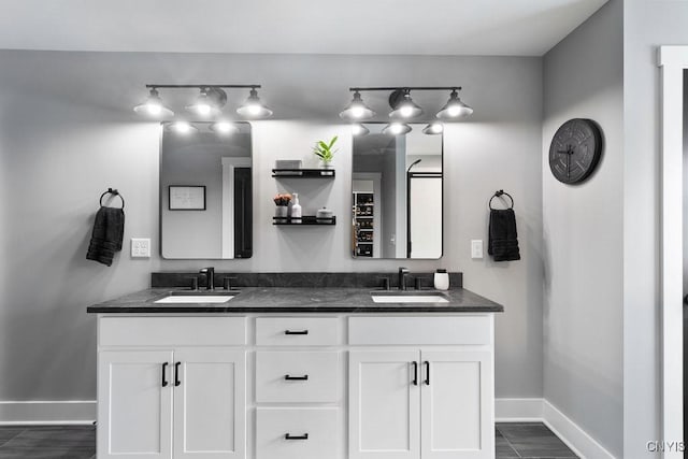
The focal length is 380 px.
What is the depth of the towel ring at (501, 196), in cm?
258.0
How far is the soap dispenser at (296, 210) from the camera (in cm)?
244.7
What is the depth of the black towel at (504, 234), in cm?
251.0
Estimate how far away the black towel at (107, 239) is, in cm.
243.0
